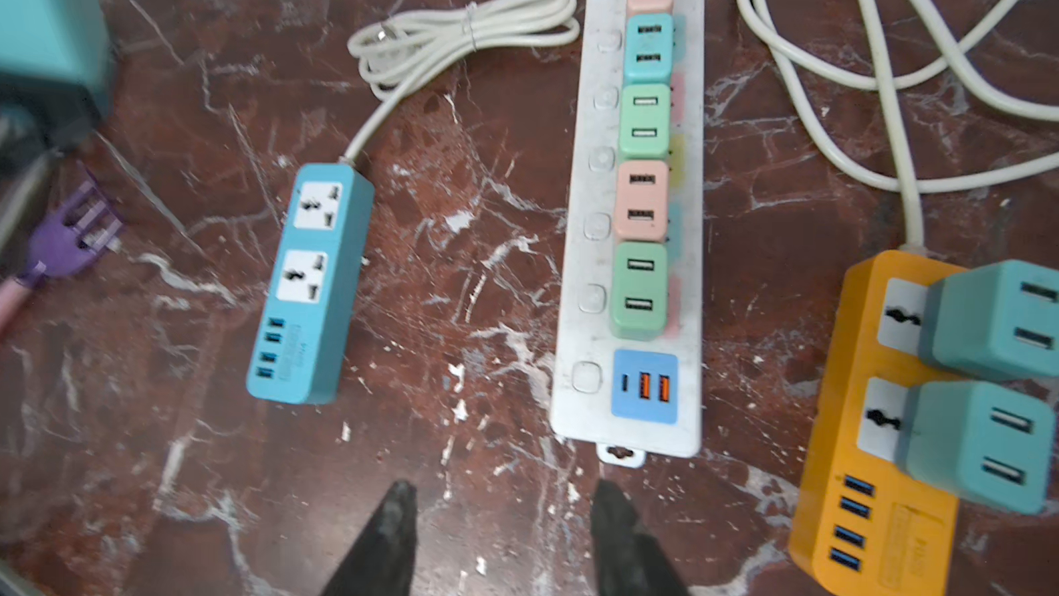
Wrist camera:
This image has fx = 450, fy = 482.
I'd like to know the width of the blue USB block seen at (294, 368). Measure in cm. 6 cm.
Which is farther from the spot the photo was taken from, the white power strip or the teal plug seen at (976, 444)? The white power strip.
